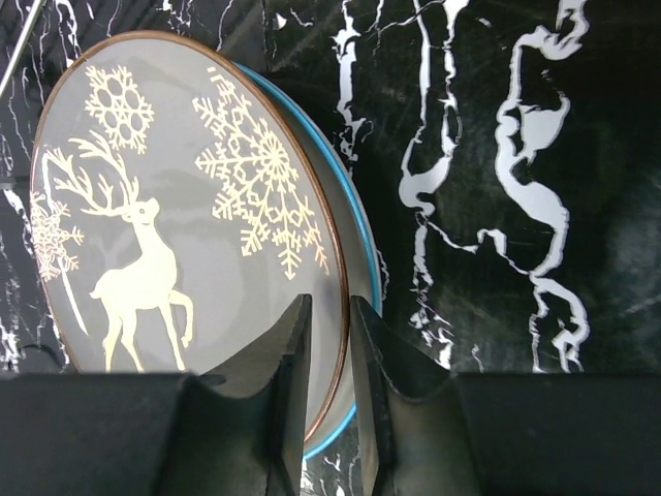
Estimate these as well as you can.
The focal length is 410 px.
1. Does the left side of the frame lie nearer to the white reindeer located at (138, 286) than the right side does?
Yes.
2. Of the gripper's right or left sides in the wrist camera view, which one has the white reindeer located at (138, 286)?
Left.
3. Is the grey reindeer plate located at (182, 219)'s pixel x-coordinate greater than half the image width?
No.
